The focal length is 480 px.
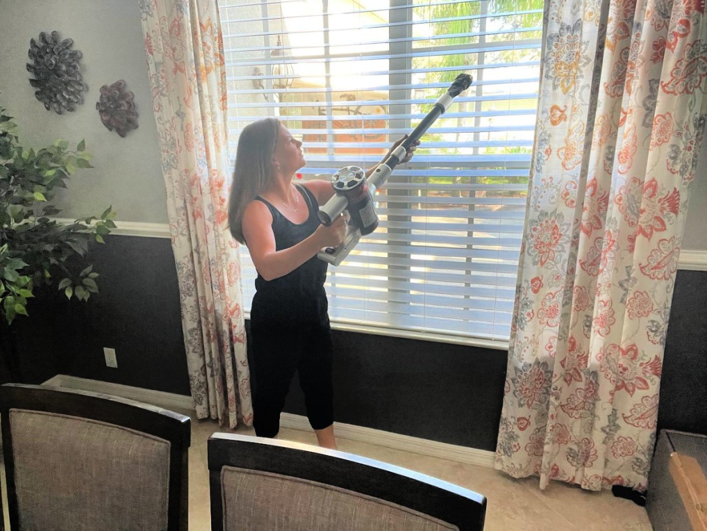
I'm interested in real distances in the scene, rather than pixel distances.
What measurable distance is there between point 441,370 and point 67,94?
1996 millimetres

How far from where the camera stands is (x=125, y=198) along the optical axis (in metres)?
2.20

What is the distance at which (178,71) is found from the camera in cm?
182

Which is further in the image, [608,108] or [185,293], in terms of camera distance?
[185,293]

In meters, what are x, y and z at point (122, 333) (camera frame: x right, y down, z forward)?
(-1.16, 0.34, 2.40)

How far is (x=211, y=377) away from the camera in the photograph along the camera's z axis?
217 cm

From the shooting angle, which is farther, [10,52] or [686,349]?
[10,52]

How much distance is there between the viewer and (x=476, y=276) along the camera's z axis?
1.83m

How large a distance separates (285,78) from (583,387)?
1.59 metres

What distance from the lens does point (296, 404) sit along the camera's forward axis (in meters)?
2.21

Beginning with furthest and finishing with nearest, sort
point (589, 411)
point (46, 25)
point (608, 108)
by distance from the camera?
1. point (46, 25)
2. point (589, 411)
3. point (608, 108)

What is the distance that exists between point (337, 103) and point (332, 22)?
0.93 ft

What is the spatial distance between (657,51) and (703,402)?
1.17 meters

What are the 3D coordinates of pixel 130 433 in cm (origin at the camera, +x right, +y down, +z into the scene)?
(-42, 31, 89)

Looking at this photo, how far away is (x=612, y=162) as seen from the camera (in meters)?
1.47

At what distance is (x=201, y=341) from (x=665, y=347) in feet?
6.04

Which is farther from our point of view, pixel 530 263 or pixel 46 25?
pixel 46 25

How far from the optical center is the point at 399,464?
1950mm

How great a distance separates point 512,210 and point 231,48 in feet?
4.17

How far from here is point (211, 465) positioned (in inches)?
32.9

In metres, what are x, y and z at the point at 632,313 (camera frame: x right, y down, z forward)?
(0.90, 0.16, 1.53)

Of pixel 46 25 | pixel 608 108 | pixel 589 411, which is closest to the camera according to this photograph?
pixel 608 108

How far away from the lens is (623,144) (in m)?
1.43
